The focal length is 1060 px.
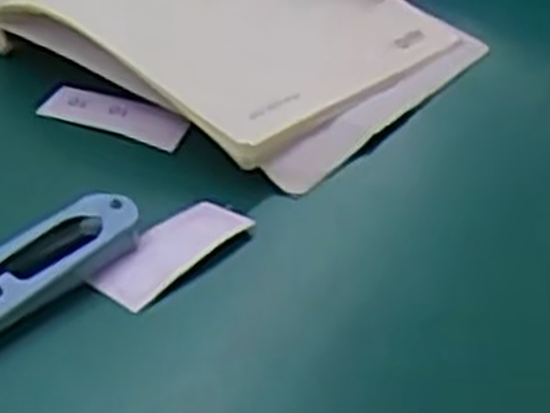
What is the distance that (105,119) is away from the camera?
0.328m

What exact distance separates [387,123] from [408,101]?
19mm

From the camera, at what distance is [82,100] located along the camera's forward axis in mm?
335

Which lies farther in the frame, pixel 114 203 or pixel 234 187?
pixel 234 187

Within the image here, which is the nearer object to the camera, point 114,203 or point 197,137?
point 114,203

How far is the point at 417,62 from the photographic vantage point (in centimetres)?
37.0

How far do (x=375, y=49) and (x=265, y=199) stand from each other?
8.3cm

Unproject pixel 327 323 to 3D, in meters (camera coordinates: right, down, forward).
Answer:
(0.017, 0.038, 0.349)

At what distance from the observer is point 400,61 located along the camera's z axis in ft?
1.200

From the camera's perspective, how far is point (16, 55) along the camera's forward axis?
354 mm

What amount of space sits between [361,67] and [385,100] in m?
0.014

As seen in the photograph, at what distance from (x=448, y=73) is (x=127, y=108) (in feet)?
0.387

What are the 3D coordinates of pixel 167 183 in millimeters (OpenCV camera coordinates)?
(-33, -7, 325)

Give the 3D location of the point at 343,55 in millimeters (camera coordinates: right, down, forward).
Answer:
(23, -50, 353)

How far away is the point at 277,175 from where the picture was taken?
12.07 inches

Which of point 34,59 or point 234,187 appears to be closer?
point 234,187

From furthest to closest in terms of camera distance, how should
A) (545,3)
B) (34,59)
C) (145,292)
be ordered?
(545,3), (34,59), (145,292)

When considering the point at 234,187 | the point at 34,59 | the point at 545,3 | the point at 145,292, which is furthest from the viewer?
the point at 545,3

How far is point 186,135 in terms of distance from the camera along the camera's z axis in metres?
0.313

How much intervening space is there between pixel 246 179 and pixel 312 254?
41mm

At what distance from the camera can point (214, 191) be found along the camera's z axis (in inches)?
12.34

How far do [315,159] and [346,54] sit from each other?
5.5 centimetres

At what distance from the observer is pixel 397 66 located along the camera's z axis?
0.363 meters
